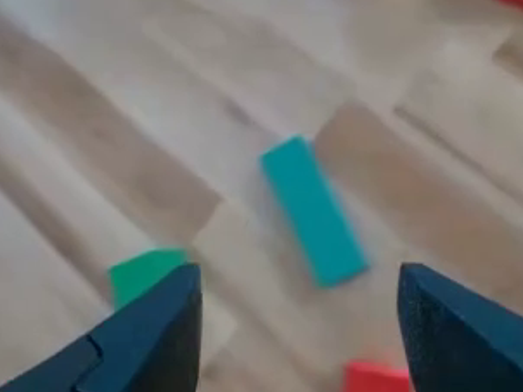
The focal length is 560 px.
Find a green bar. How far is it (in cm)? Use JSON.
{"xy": [314, 210], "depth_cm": 27.5}
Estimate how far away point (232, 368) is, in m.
0.289
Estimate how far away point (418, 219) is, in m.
0.272
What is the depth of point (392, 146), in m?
0.281
